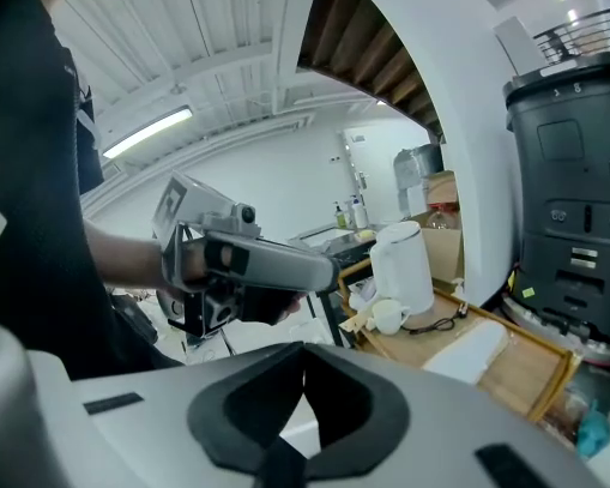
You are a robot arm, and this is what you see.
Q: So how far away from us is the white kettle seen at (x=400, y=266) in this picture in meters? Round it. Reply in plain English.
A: The distance between the lens and the white kettle seen at (x=400, y=266) is 0.5 m.
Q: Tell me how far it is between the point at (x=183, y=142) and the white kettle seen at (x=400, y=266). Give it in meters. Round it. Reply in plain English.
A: Straight-line distance, the point at (x=183, y=142) to the white kettle seen at (x=400, y=266): 3.7 m.
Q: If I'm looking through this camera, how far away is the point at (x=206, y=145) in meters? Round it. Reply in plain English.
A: Looking through the camera, the point at (x=206, y=145) is about 2.6 m away.
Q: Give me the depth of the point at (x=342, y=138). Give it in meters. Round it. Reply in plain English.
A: The point at (x=342, y=138) appears at a camera distance of 3.3 m.
